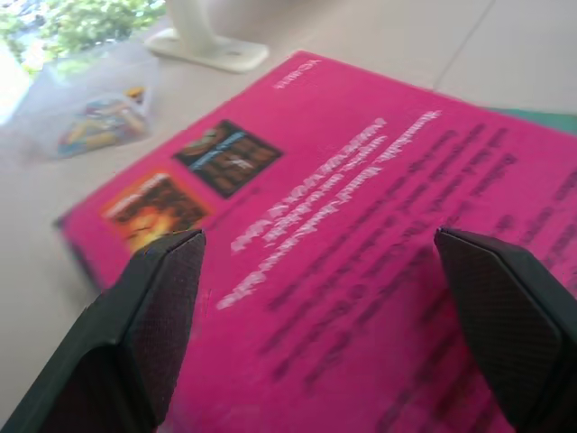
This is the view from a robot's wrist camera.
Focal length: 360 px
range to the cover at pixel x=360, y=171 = 12.8 cm
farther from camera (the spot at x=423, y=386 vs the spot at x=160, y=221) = The spot at x=160, y=221
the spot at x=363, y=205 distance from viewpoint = 11.8 cm
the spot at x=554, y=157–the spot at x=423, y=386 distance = 9.0 cm
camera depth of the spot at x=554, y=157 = 11.7 cm
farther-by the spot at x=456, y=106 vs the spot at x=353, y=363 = 5.3 cm
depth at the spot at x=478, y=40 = 28.6 cm
